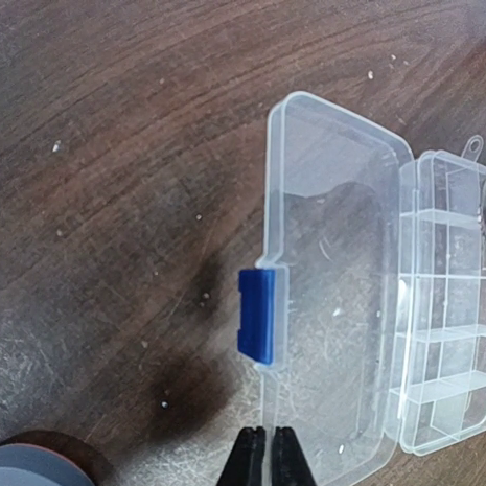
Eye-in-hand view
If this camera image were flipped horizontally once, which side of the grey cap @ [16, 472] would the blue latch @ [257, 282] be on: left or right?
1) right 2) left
2
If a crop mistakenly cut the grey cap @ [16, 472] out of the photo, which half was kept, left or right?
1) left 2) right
2
